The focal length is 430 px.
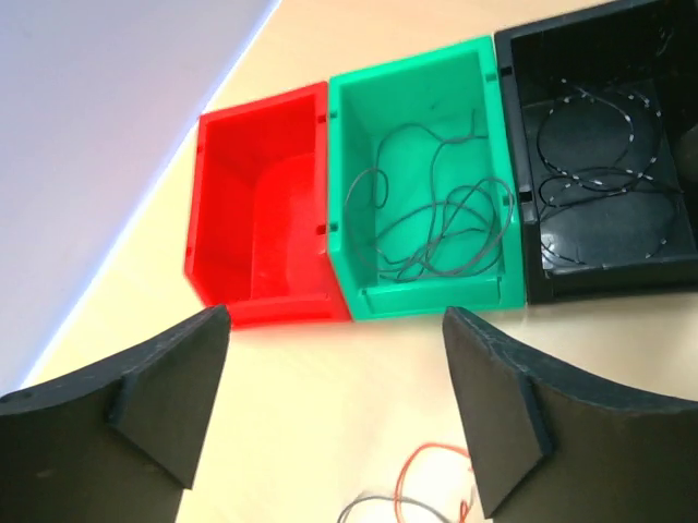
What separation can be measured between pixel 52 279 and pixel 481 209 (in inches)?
16.69

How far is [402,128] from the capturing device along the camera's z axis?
368 mm

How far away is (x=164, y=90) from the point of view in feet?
1.422

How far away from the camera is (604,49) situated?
0.287 meters

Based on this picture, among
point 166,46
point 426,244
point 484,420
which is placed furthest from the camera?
point 166,46

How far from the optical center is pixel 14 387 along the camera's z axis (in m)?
0.456

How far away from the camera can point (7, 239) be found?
1.251 feet

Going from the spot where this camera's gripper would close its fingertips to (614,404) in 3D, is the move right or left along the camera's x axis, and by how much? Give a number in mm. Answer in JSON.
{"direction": "right", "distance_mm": 45}

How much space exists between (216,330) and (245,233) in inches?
10.29

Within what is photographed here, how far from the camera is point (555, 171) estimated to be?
1.050 feet

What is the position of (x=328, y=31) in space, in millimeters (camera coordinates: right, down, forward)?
(-24, -247, 443)

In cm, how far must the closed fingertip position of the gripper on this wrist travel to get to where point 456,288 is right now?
15.5

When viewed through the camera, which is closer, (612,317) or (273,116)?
(612,317)

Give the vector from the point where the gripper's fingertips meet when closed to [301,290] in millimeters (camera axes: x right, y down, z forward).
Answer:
(-38, 3, 219)

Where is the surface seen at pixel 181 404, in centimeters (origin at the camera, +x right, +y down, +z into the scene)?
(-4.5, 3.6, 11.2)

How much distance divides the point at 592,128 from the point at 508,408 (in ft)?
0.993

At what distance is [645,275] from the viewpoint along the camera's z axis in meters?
0.252

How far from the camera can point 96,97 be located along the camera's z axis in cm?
38.5

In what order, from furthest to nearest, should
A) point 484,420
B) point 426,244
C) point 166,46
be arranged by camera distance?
point 166,46
point 426,244
point 484,420

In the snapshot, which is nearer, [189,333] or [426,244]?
[189,333]

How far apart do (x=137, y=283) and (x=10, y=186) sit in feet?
0.449

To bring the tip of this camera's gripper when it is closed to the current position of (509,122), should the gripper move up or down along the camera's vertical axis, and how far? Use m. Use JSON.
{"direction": "up", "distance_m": 0.107}

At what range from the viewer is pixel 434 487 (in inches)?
11.69

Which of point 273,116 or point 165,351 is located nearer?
point 165,351

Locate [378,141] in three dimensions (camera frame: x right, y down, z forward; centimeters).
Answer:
(2.4, -11.3, 38.0)

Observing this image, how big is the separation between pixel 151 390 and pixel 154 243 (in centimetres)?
39.4

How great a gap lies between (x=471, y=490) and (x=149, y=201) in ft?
1.378
